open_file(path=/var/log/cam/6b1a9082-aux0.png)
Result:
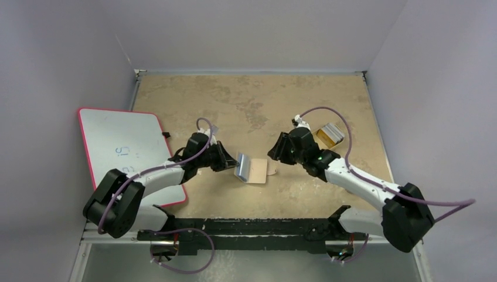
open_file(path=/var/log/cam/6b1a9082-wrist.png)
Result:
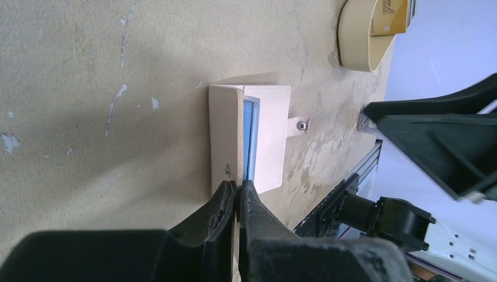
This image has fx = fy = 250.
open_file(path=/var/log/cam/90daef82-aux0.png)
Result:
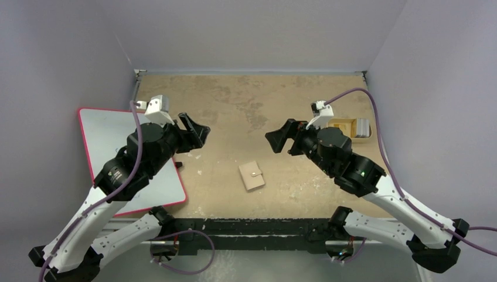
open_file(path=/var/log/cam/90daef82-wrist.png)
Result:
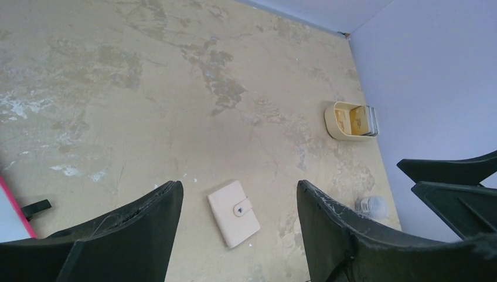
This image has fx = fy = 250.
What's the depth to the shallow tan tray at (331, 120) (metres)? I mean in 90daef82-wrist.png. 0.687 meters
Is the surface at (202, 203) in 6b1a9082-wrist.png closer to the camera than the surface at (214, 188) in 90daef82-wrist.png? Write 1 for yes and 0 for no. 1
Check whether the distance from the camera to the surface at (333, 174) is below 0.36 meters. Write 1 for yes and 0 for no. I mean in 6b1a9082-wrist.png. 0
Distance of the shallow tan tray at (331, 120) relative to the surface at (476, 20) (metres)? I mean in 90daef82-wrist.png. 0.426 meters
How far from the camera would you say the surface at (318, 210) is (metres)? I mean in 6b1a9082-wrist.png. 0.443 meters
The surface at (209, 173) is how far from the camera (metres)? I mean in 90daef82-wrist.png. 0.483 meters
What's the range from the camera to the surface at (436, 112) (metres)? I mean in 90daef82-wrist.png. 0.692 meters
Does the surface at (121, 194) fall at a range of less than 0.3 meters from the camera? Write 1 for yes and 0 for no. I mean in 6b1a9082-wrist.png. 1
